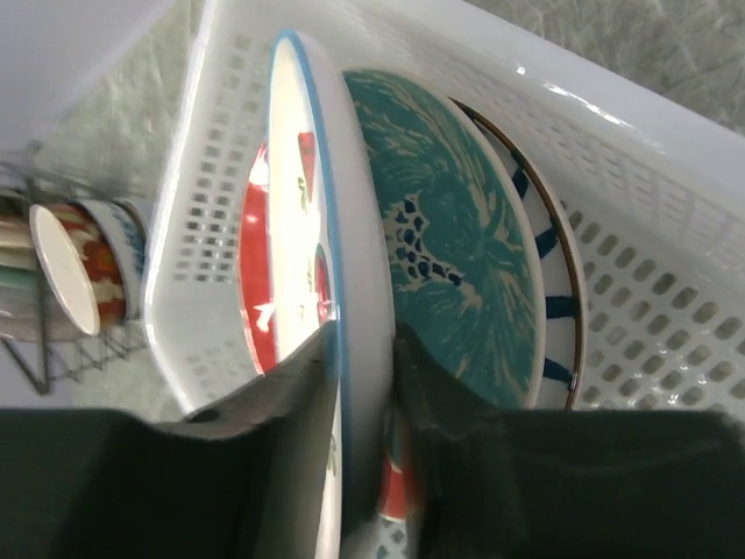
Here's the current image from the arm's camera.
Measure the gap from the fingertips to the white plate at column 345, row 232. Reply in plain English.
About 0.044 metres from the white plate at column 345, row 232.
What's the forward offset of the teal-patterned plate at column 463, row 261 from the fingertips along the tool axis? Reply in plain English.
0.040 metres in the pointing direction.
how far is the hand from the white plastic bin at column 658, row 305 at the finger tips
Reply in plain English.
0.135 metres, roughly.
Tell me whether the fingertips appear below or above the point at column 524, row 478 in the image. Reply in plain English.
The fingertips appear above the point at column 524, row 478 in the image.
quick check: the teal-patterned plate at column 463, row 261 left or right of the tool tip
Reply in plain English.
I'm going with right.
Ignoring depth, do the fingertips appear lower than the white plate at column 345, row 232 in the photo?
Yes.
